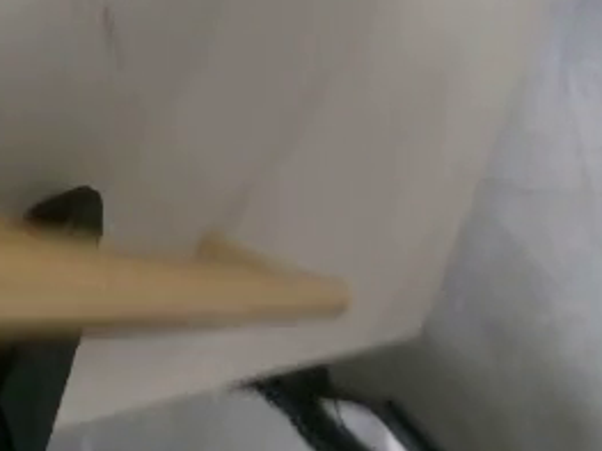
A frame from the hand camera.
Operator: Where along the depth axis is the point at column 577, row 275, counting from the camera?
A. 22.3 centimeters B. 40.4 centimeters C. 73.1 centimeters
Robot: C. 73.1 centimeters
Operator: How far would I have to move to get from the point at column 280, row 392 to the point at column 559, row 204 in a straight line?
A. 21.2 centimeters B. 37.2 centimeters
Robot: B. 37.2 centimeters
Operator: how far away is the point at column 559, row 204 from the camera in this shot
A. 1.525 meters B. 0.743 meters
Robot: B. 0.743 meters
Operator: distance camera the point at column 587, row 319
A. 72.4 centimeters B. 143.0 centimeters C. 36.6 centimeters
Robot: A. 72.4 centimeters
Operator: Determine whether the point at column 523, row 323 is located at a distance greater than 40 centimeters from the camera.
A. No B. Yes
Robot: B. Yes
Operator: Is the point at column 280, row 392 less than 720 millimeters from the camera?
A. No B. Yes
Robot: B. Yes
